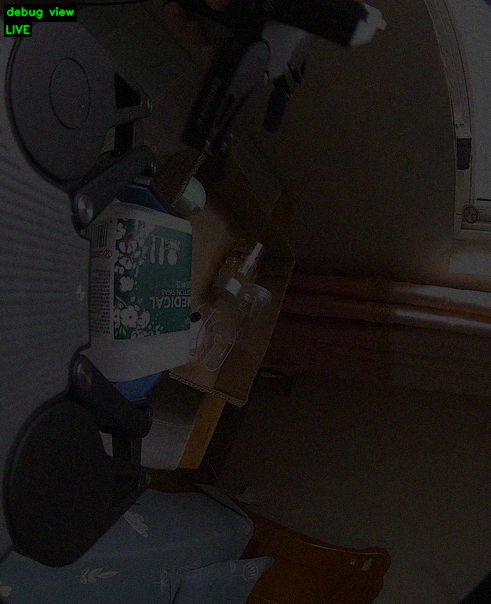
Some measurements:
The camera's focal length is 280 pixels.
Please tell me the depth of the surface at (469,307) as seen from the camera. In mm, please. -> 461 mm.
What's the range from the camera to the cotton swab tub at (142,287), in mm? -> 104 mm.
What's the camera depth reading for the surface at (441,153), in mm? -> 317 mm.
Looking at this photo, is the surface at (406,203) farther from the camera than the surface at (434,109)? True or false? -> True.
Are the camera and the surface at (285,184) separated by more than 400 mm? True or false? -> True.
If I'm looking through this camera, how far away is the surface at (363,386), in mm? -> 1132 mm.
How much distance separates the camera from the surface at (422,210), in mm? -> 443 mm.
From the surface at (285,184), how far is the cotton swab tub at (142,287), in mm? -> 525 mm.
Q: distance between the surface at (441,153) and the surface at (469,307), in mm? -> 352 mm.
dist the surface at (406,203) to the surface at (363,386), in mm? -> 946 mm.
